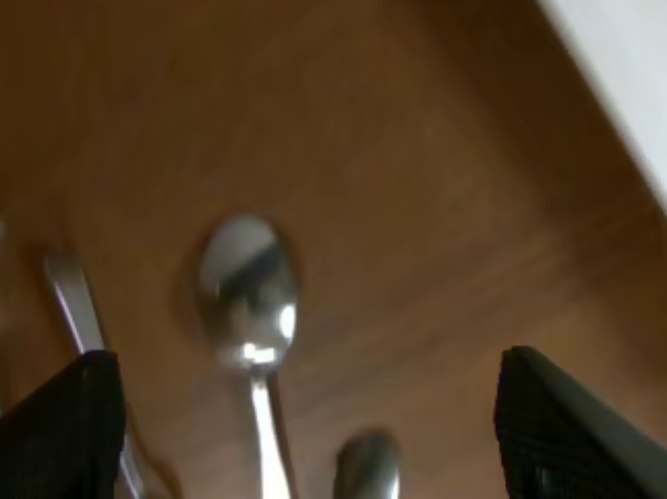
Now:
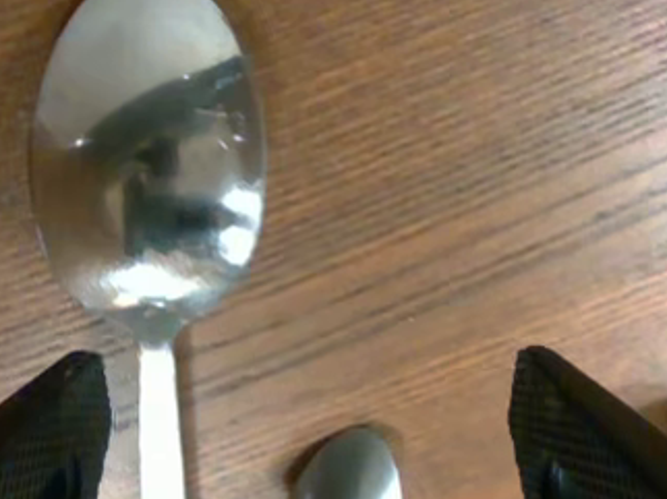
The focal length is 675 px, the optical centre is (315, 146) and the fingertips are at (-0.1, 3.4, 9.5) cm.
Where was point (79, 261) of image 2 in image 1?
[220, 346]
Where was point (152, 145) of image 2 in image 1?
[247, 290]
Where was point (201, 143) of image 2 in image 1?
[267, 287]
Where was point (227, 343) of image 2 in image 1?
[297, 386]
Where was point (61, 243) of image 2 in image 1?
[212, 338]
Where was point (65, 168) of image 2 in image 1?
[212, 304]
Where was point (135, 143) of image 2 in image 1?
[240, 289]
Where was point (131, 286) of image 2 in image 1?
[243, 356]
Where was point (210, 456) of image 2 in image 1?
[296, 451]
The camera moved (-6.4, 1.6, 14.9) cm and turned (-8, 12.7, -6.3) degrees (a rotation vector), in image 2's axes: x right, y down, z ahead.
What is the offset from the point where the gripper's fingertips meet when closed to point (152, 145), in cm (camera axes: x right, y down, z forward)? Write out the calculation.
Same point in image 1: (247, 290)
Lens distortion: small
Without the rotation = (247, 290) rotated by (8, -12.7, 6.3) degrees = (82, 181)
Shift in x = 82 - 152 = -70 px
Pixels from centre = 82 - 315 = -233 px
Depth = (focal length * move right - pixels from centre * move ahead) / shift = (675 * (-6.4) - (-233) * 14.9) / (-70) = (-4320 - (-3471.7)) / (-70) = -848.3 / (-70) = 12.1 cm
Right of the camera = (x - centre x) * depth / focal length = (152 - 315) * 12.1 / 675 = -2.9 cm
Down from the camera = (y - centre y) * depth / focal length = (145 - 146) * 12.1 / 675 = 0.0 cm
Offset = (right, down, depth) - fingertips = (-2.9, 0.0, 12.1) - (-0.1, 3.4, 9.5) = (-2.8, -3.4, 2.6) cm
Between the fingers? no
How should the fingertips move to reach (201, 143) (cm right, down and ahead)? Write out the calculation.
Same point in image 1: (267, 287)
Lens distortion: small
Without the rotation = (267, 287) rotated by (8, -12.7, 6.3) degrees = (103, 180)
Shift in x = 103 - 201 = -98 px
Pixels from centre = 103 - 315 = -212 px
Depth = (focal length * move right - pixels from centre * move ahead) / shift = (675 * (-6.4) - (-212) * 14.9) / (-98) = (-4320 - (-3158.8)) / (-98) = -1161.2 / (-98) = 11.8 cm
Right of the camera = (x - centre x) * depth / focal length = (201 - 315) * 11.8 / 675 = -2.0 cm
Down from the camera = (y - centre y) * depth / focal length = (143 - 146) * 11.8 / 675 = -0.1 cm
Offset = (right, down, depth) - fingertips = (-2.0, -0.1, 11.8) - (-0.1, 3.4, 9.5) = (-1.9, -3.5, 2.3) cm
Between the fingers? no
